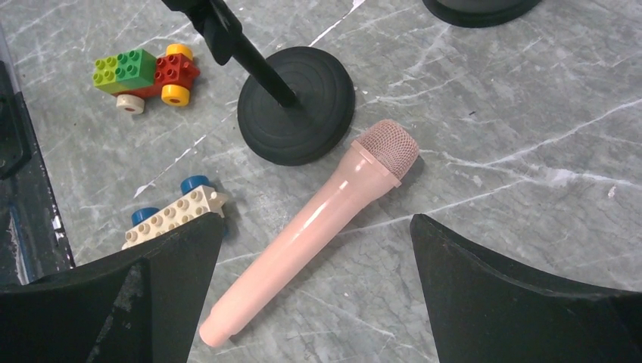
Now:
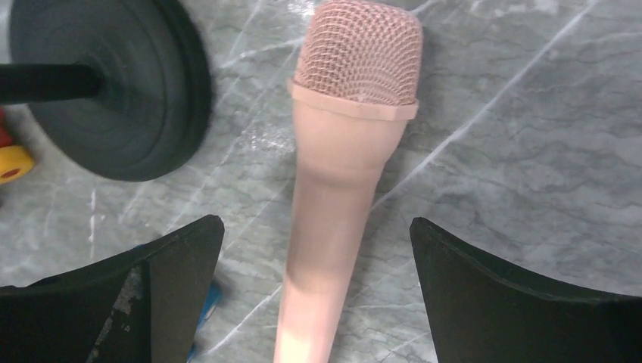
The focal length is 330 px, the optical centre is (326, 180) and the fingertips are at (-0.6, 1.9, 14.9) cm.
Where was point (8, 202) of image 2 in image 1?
[150, 113]
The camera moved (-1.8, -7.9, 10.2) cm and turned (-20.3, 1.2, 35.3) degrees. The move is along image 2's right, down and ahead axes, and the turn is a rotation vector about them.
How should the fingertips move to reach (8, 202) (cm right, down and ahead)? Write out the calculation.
Match in image 1: (150, 113)
Lens distortion: small
With the camera's turn undone = (150, 113) rotated by (20.3, -1.2, -35.3) degrees = (84, 119)
Disparity in y = 119 - 202 = -83 px
Pixels from centre = 119 - 180 = -61 px
Depth = (focal length × move down - pixels from centre × move ahead) / disparity = (330 × (-7.9) - (-61) × 10.2) / (-83) = (-2607 - (-622.2)) / (-83) = -1984.8 / (-83) = 23.9 cm
Right of the camera ≈ -23.4 cm
Down from the camera ≈ 1.6 cm
From the fingertips = (right, down, depth) - fingertips = (-23.4, 1.6, 23.9) - (-0.6, 1.9, 14.9) = (-22.8, -0.3, 9.0) cm
Between the fingers? no
